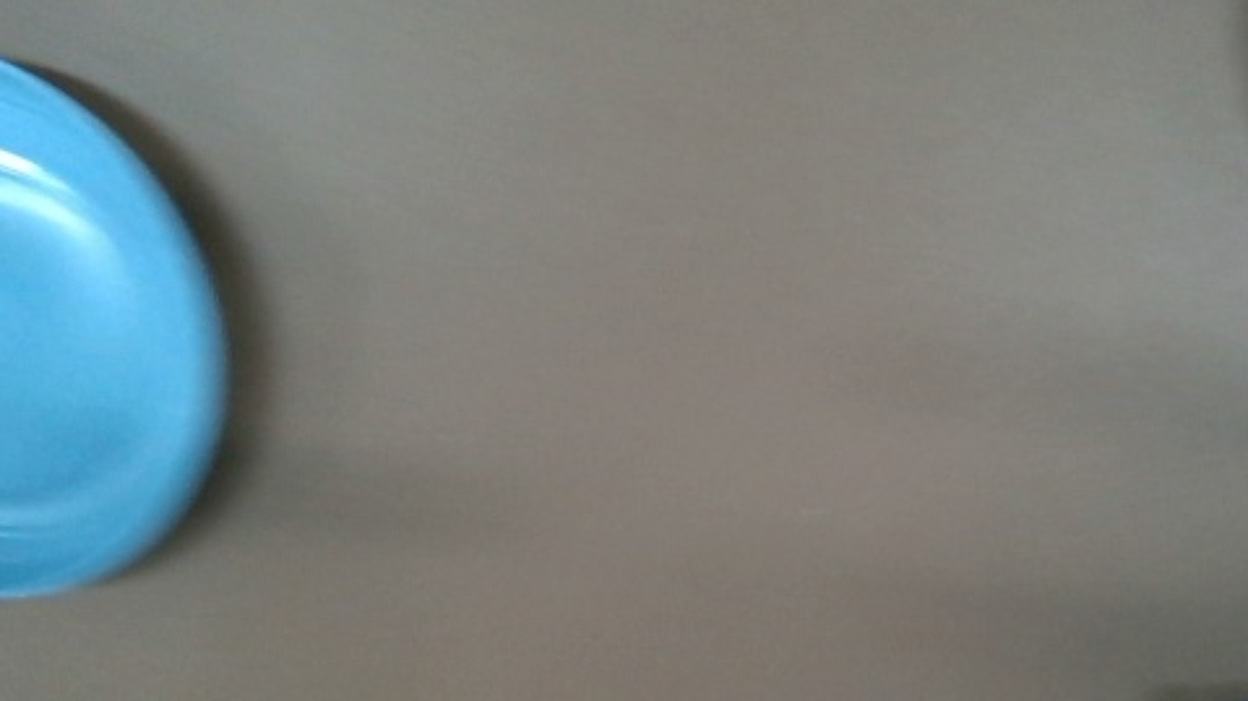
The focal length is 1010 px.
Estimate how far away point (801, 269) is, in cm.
37.3
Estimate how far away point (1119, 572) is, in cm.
40.6
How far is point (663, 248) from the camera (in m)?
0.371
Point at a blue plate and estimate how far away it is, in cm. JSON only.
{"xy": [42, 316], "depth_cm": 37.3}
